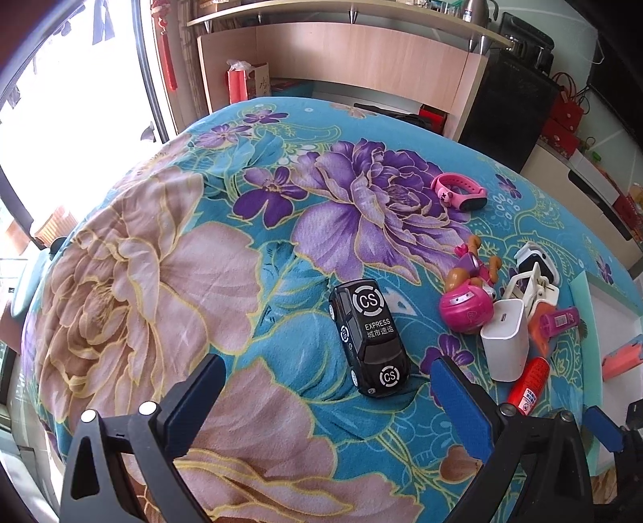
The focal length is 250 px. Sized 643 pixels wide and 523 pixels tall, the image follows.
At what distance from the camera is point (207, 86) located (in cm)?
84.3

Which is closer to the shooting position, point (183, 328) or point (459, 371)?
point (459, 371)

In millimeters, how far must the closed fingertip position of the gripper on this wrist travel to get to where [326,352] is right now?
15

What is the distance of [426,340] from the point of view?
0.496 feet

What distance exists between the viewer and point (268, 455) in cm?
11.1

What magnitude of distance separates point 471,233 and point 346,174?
13.7 cm

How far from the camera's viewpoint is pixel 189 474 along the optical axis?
0.322 feet

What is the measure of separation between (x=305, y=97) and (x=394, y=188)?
1.52 meters

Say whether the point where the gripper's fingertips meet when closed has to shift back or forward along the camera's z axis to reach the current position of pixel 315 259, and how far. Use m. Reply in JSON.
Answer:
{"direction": "forward", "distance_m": 0.048}

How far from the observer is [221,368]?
103mm

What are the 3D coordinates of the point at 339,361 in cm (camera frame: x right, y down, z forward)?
(0.8, 4.6, 14.1)

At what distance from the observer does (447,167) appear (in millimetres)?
258

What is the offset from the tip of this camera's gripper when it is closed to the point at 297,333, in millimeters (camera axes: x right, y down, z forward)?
(-17, -4, 17)

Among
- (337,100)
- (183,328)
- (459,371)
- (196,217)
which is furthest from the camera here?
(337,100)

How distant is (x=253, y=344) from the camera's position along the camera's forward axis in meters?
0.14

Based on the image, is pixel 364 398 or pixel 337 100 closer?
pixel 364 398

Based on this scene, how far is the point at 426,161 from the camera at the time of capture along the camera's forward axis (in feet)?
0.85

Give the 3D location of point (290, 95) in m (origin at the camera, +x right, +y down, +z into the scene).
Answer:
(-0.205, -1.094, 1.117)

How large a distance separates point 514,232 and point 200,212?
12.68 inches

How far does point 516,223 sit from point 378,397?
25.4 cm

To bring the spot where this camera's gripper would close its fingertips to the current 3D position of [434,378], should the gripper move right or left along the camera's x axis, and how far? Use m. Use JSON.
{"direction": "right", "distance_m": 0.052}

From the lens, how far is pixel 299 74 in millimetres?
1059

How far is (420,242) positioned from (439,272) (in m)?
0.03

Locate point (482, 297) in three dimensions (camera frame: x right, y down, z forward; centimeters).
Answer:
(9.5, 0.8, 12.8)

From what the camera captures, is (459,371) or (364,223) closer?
(459,371)

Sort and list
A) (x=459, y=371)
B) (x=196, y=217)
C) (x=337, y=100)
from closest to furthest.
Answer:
(x=459, y=371) < (x=196, y=217) < (x=337, y=100)

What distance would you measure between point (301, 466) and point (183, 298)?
0.436 feet
